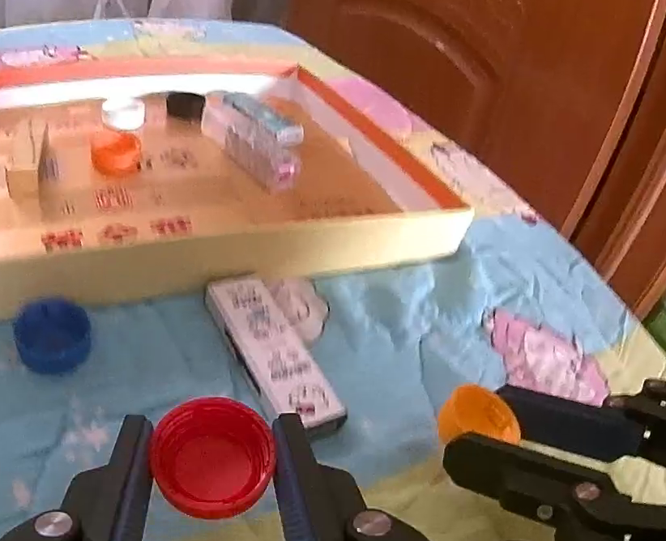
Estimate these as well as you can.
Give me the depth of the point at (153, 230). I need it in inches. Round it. 9
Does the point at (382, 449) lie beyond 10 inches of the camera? nope
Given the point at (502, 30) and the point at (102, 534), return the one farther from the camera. point at (502, 30)
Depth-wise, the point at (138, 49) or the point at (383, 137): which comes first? point at (383, 137)
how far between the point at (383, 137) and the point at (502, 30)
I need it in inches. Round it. 18
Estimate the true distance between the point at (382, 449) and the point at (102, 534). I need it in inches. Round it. 5
